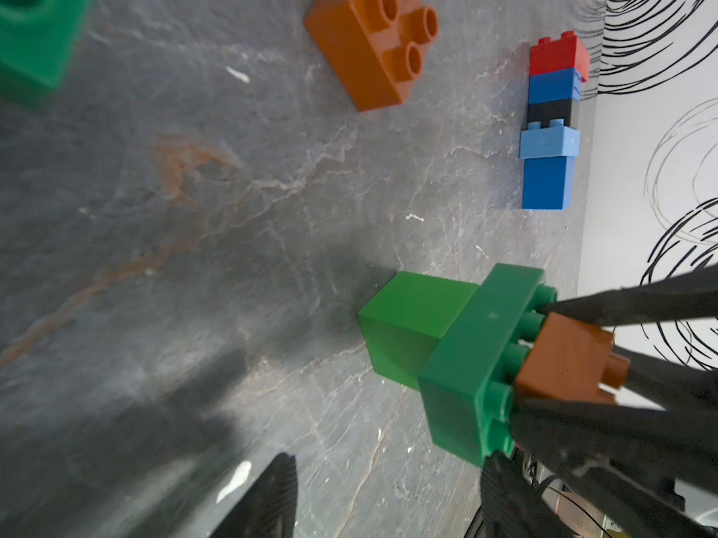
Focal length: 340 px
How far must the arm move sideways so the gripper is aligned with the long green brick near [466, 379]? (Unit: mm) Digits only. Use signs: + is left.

-22

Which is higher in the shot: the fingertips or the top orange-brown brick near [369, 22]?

the top orange-brown brick near [369, 22]

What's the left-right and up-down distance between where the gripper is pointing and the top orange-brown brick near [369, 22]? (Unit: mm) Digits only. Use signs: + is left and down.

5, -105

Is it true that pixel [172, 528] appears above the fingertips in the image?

no

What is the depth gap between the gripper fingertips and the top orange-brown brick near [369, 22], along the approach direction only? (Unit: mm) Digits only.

51

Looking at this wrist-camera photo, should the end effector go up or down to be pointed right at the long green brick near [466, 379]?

up

